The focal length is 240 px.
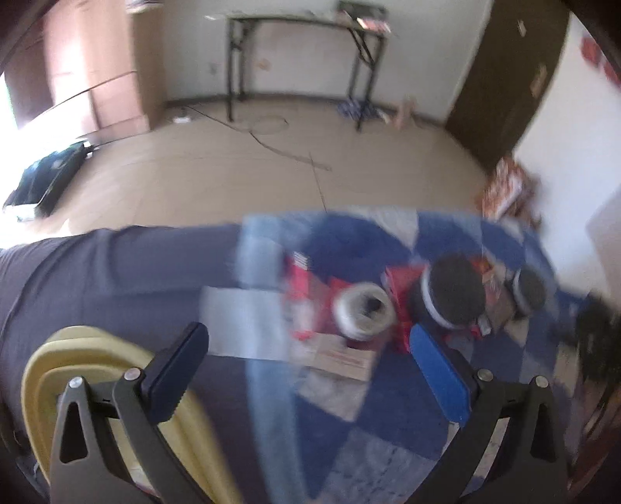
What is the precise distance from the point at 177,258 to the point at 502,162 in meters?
1.644

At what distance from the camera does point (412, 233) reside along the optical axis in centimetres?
29.1

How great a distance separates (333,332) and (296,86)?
1.996 meters

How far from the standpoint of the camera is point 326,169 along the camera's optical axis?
3.890 ft

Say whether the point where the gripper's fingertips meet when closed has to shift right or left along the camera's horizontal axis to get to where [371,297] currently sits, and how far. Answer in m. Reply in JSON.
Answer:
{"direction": "right", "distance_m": 0.051}

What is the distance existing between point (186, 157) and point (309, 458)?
1.322m

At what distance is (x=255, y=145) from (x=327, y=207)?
578 millimetres

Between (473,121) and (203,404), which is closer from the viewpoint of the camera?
(203,404)

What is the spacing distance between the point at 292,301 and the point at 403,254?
147 millimetres

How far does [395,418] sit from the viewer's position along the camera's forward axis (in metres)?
0.186

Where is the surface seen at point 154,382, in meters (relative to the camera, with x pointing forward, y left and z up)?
(0.059, 0.052, -0.042)

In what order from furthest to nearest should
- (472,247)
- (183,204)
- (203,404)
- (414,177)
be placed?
(414,177), (183,204), (472,247), (203,404)

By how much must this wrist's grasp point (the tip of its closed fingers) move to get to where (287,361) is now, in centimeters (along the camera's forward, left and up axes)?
(7.4, 2.0, -6.3)

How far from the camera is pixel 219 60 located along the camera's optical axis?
122.8 cm

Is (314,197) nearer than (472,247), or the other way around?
(472,247)

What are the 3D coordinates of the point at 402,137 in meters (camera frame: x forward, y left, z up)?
(1.621, -0.745, 0.945)

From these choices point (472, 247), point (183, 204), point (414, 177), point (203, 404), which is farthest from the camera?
point (414, 177)

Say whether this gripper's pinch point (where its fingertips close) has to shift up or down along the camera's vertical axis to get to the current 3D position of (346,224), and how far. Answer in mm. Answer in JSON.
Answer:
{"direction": "up", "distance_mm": 73}

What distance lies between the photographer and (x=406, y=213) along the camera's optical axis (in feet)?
1.018

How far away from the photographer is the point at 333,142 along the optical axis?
1355 millimetres

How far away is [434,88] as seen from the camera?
5.361 ft

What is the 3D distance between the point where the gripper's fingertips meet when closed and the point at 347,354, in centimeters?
8.9

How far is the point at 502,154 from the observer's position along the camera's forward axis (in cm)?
141.2

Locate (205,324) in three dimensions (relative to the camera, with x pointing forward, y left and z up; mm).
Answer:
(208, 100, -66)

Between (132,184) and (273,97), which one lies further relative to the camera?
(273,97)

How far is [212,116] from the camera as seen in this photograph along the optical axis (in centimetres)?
134.7

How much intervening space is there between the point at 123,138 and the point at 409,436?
193.6 cm
